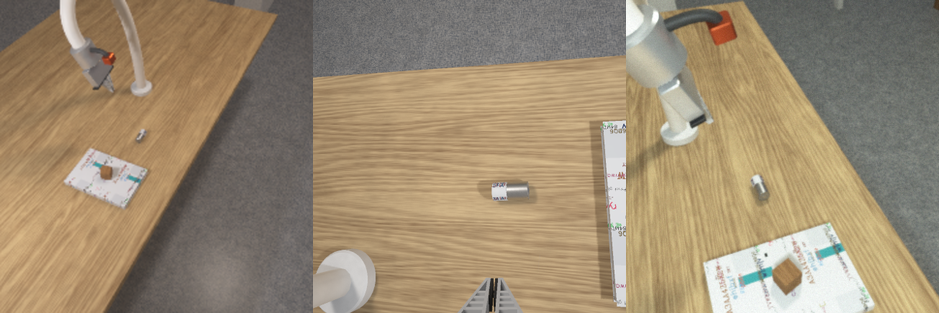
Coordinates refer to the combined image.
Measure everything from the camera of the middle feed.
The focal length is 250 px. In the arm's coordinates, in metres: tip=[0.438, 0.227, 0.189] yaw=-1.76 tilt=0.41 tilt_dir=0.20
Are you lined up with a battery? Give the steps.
Battery: pixel (510, 191)
Going straight down, the gripper lands at: (530, 242)
Gap right in the picture ≈ -0.023 m
Gap up in the picture ≈ 0.069 m
Picture right, in the arm's axes = (cos(yaw), sin(yaw)) = (cos(-1.76), sin(-1.76)) = (-0.188, -0.982)
Picture up, in the arm's axes = (-sin(yaw), cos(yaw)) = (0.982, -0.188)
Move = gap right · picture right + gap up · picture up = -0.023 · (-0.188, -0.982) + 0.069 · (0.982, -0.188) = (0.072, 0.010) m
New position = tip + move = (0.438, 0.227) + (0.072, 0.010) = (0.510, 0.237) m
Length of the move = √(0.072² + 0.010²) = 0.073 m
Lined up (within 0.02 m)? 0.073 ≥ 0.02, so no
